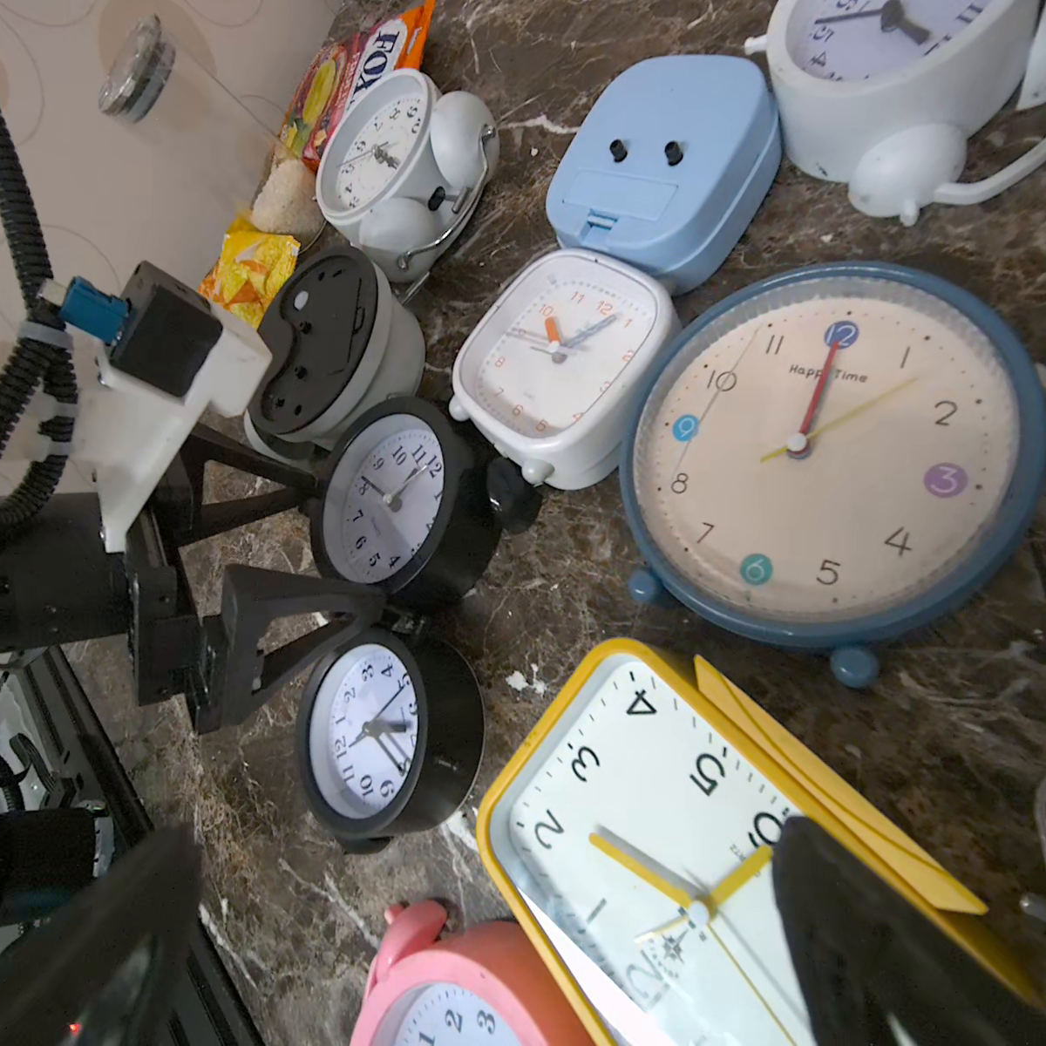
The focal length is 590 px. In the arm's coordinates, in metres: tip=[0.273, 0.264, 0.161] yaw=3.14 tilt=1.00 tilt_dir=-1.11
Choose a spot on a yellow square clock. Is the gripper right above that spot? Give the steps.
Yellow square clock: at (665, 842)
Spot straight below the gripper: (701, 817)
Offset right in the image: about -0.013 m
Offset up in the image: about -0.007 m
Image right, in the arm's axes = (cos(yaw), sin(yaw)) = (cos(3.14), sin(3.14)) = (-1.000, 0.002)
Image up, in the arm's axes = (-sin(yaw), cos(yaw)) = (-0.002, -1.000)
Move = offset right * image right + offset up * image up = -0.013 * (-1.000, 0.002) + (-0.007) * (-0.002, -1.000) = (0.013, 0.007) m
Target = tip + move = (0.273, 0.264) + (0.013, 0.007) = (0.286, 0.271) m
Distance to move = sqrt(0.013^2 + 0.007^2) = 0.015 m
Lined up (within 0.02 m)? 0.015 < 0.02, so yes
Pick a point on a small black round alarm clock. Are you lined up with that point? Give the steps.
Small black round alarm clock: at (389, 503)
Spot straight below the gripper: (701, 817)
Offset right in the image: about -0.140 m
Offset up in the image: about 0.134 m
Image right, in the arm's axes = (cos(yaw), sin(yaw)) = (cos(3.14), sin(3.14)) = (-1.000, 0.002)
Image up, in the arm's axes = (-sin(yaw), cos(yaw)) = (-0.002, -1.000)
Move = offset right * image right + offset up * image up = -0.140 * (-1.000, 0.002) + 0.134 * (-0.002, -1.000) = (0.140, -0.134) m
Target = tip + move = (0.273, 0.264) + (0.140, -0.134) = (0.413, 0.130) m
Distance to move = sqrt(0.140^2 + (-0.134)^2) = 0.194 m
Lined up (within 0.02 m)? 0.194 >= 0.02, so no
